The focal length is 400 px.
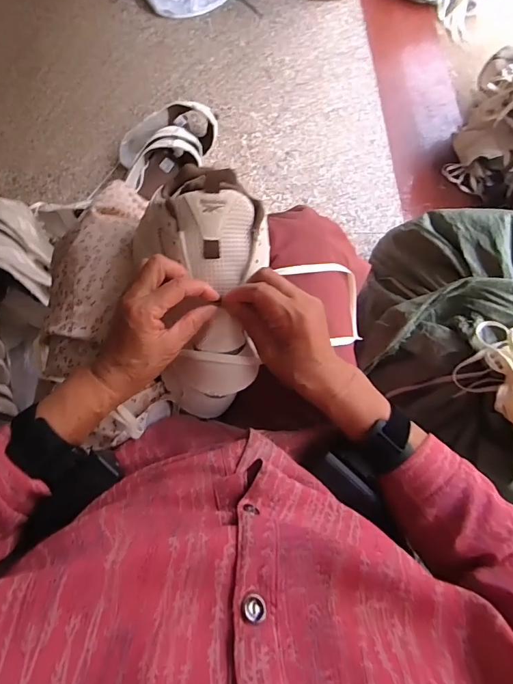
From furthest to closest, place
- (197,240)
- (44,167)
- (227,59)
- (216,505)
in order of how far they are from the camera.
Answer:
1. (227,59)
2. (44,167)
3. (197,240)
4. (216,505)

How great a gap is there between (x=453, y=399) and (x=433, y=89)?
36.73 inches

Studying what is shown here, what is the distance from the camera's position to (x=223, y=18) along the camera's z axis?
1055 millimetres

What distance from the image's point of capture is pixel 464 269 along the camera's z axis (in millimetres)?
691

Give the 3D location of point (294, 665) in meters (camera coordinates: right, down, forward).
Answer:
(0.015, 0.151, 0.213)

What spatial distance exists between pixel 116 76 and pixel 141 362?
0.995m

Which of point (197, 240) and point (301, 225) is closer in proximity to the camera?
point (197, 240)

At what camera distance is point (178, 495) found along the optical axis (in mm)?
297

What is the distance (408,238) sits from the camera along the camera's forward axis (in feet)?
2.468

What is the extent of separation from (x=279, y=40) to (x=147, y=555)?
130.1 centimetres

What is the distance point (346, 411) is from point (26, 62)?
1196 millimetres

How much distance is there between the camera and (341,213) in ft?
3.166

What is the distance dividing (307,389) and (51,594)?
0.233 m

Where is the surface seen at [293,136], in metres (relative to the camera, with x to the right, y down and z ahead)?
(0.091, -0.546, 0.995)

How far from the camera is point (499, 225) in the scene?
682 millimetres

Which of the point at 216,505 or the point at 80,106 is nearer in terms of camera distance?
the point at 216,505

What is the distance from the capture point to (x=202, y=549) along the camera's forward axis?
23.5 centimetres

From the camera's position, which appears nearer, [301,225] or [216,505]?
[216,505]

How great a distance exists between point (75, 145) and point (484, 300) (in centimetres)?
94.0

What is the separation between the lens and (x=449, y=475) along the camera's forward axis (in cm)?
35.7

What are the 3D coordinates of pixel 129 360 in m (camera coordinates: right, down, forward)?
(-0.112, 0.013, 0.333)

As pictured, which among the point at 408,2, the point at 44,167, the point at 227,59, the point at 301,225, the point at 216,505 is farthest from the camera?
the point at 408,2

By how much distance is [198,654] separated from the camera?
0.689 feet
